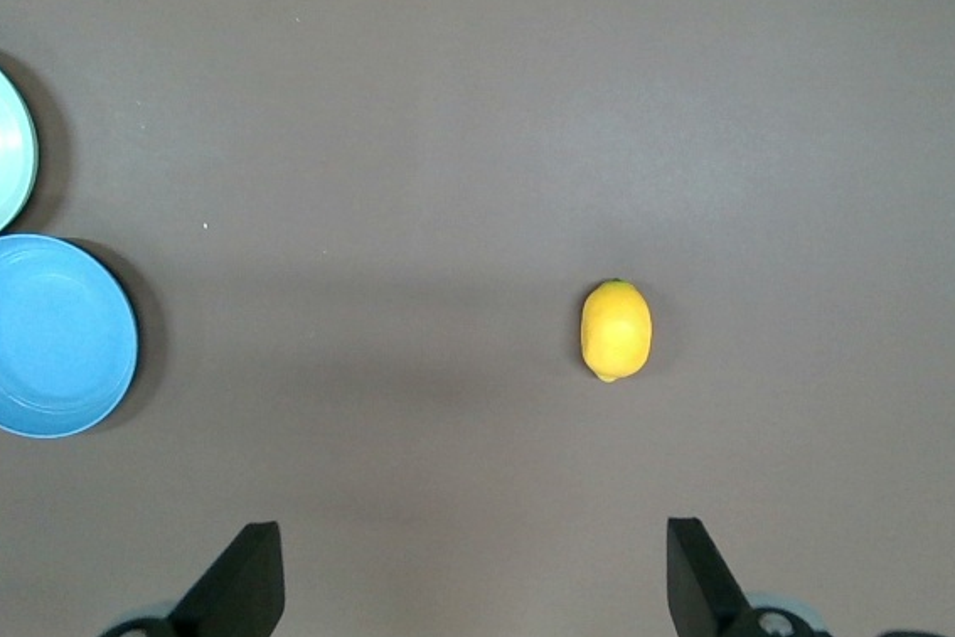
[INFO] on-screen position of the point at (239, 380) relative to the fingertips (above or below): Above
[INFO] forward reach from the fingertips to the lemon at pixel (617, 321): 15.5 in
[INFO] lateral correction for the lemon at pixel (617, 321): Right
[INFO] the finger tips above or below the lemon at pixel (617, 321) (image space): Below
